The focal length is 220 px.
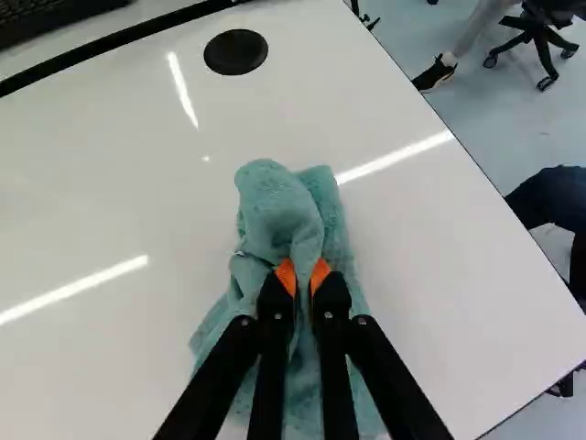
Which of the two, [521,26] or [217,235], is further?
[521,26]

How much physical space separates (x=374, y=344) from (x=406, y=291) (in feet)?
0.392

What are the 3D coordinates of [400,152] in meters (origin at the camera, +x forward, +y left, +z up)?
(0.255, -0.115, 0.088)

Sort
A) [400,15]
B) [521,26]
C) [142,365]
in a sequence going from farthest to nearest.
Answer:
[400,15], [521,26], [142,365]

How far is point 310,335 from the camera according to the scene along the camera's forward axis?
0.456 ft

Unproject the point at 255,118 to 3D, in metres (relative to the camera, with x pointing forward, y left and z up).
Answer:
(0.270, 0.056, 0.135)

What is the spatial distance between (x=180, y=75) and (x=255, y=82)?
0.104m

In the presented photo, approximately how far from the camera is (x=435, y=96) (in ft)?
4.092

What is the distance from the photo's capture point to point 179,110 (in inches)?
10.86

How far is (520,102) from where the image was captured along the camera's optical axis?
1229 millimetres

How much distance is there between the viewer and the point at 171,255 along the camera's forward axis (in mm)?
221

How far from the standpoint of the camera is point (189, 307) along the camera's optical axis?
0.675 ft

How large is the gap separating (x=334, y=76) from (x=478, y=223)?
0.818 ft

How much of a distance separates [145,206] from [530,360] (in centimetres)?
40.9

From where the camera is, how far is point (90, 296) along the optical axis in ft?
0.688

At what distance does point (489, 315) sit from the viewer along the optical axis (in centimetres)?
20.3

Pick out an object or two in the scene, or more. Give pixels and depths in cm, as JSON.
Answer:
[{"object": "white tabletop", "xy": [110, 197], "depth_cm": 24.2}, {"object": "black disc", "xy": [236, 52], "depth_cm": 30.1}]

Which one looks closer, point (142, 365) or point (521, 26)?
point (142, 365)
